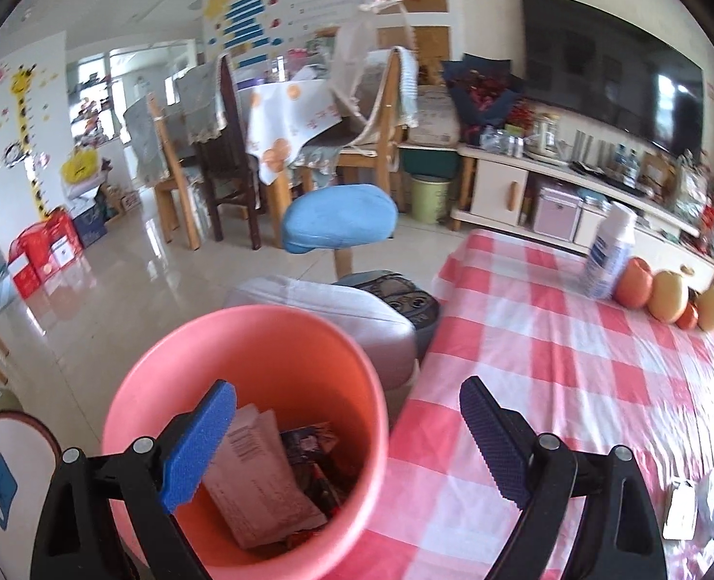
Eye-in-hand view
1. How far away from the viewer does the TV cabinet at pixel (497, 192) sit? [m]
1.251 m
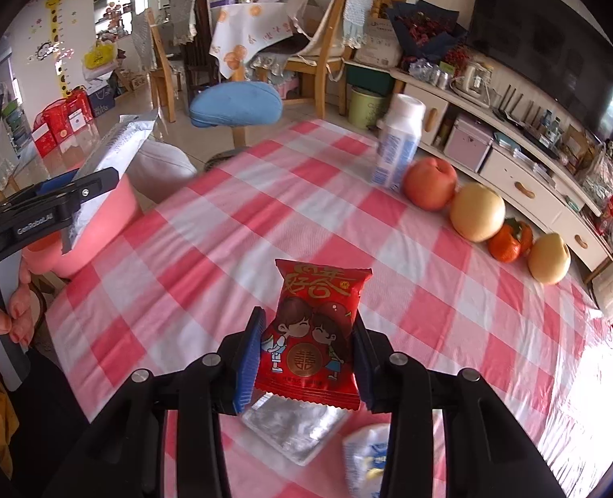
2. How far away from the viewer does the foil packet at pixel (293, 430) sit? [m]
0.158 m
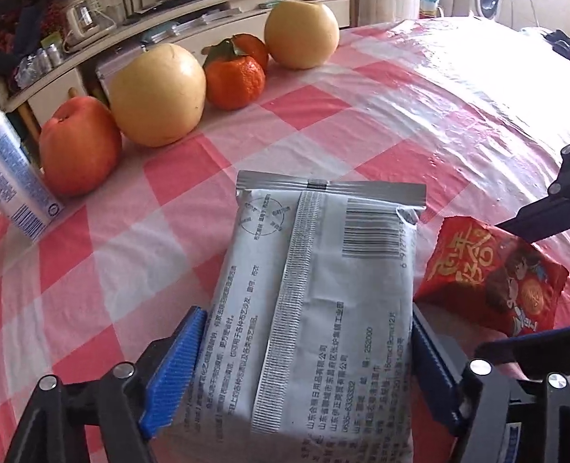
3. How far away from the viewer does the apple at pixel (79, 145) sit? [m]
0.167 m
